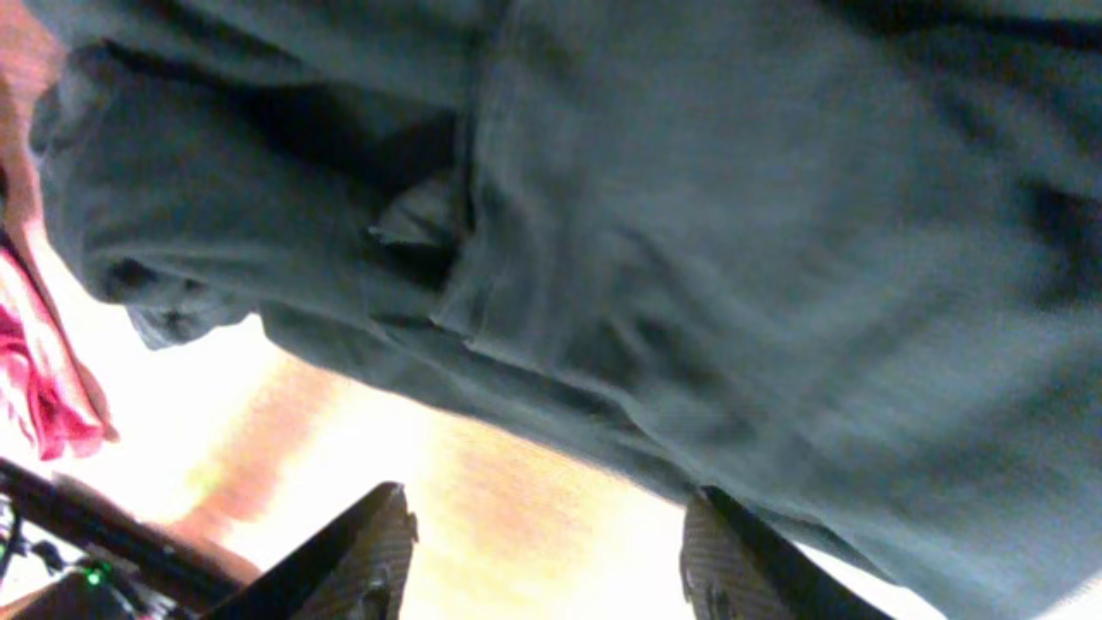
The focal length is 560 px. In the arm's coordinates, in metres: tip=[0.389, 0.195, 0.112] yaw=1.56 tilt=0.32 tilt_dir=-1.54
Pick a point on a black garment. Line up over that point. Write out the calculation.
Black garment: at (736, 283)
Where the gripper would land: (641, 300)
Error right in the image ≈ 0.027 m
Error up in the image ≈ 0.010 m
Image right, in the arm's axes = (cos(yaw), sin(yaw)) = (cos(1.56), sin(1.56)) = (0.011, 1.000)
Image up, in the arm's axes = (-sin(yaw), cos(yaw)) = (-1.000, 0.011)
Move = error right · image right + error up · image up = 0.027 · (0.011, 1.000) + 0.010 · (-1.000, 0.011) = (-0.010, 0.027) m
Goal = tip + move = (0.389, 0.195) + (-0.010, 0.027) = (0.379, 0.222) m
Length of the move = √((-0.010)² + 0.027²) = 0.029 m
Lined up already (within 0.02 m)? 0.029 ≥ 0.02, so no
